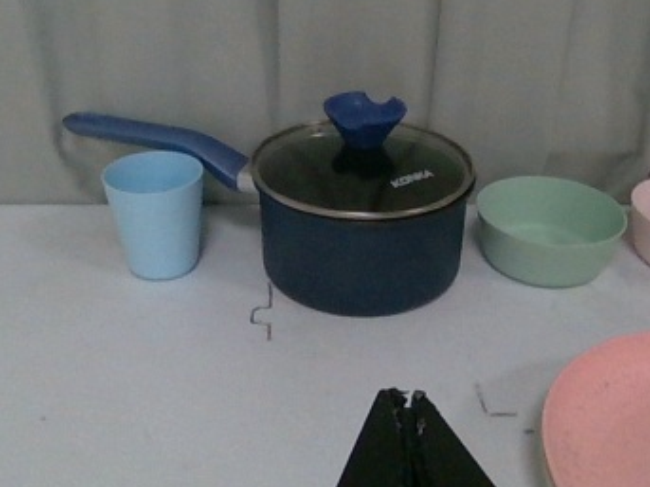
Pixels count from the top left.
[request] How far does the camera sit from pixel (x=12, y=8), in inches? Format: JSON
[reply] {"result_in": 22.7}
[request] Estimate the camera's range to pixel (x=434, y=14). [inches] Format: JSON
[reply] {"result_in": 23.2}
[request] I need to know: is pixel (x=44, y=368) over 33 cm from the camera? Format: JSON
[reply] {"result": true}
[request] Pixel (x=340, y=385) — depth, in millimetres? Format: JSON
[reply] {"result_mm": 498}
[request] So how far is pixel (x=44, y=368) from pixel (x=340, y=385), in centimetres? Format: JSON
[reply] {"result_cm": 20.2}
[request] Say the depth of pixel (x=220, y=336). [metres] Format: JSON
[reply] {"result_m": 0.543}
